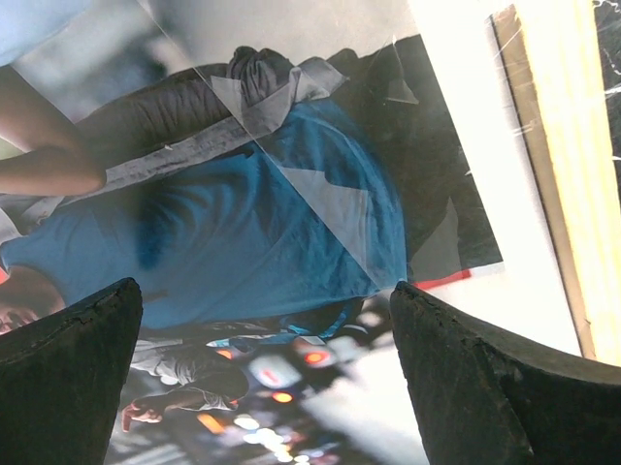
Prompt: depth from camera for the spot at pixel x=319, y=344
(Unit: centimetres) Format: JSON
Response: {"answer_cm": 18}

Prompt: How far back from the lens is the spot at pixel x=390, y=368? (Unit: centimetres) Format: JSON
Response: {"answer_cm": 19}

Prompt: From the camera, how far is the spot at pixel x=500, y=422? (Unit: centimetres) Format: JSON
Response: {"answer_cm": 8}

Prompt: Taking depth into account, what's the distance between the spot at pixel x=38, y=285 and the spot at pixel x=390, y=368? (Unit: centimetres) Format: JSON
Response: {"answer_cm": 15}

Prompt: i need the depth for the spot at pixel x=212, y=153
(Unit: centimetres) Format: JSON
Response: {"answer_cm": 13}

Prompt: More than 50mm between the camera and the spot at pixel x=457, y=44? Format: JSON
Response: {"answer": true}

